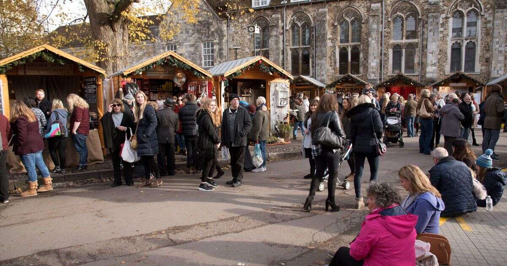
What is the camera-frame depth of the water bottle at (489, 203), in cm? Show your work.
Edge pixels: (489, 195), (489, 211)
True span across the line of sight ≈ 24.1 cm
Span in the image = 211 − 195 = 16 px
Focal length ≈ 370 px
Distance = focal length × true span ÷ span in the image = 370 × 24.1 ÷ 16 = 557.3 cm
